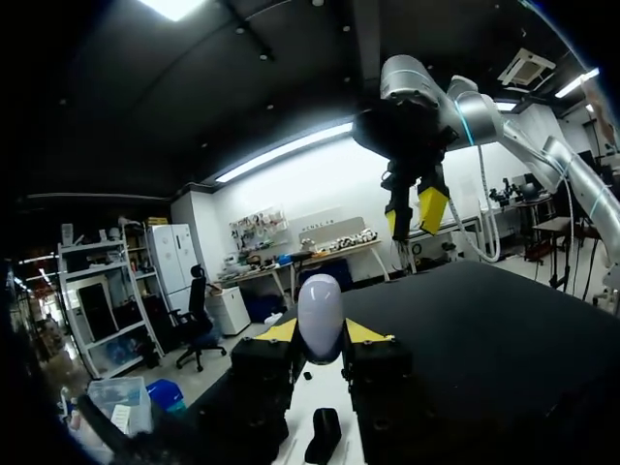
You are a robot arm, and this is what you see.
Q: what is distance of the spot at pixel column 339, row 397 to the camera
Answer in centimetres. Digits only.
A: 21.3
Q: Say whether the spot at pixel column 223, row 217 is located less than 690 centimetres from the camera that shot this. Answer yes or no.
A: yes
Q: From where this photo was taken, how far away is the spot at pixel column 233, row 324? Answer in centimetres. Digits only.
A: 242.3
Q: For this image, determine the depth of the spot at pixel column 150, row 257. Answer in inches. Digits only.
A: 90.3
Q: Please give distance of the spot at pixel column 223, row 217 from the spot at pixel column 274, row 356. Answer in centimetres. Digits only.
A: 415.6
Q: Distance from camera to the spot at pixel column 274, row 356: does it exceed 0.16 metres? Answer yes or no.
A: no
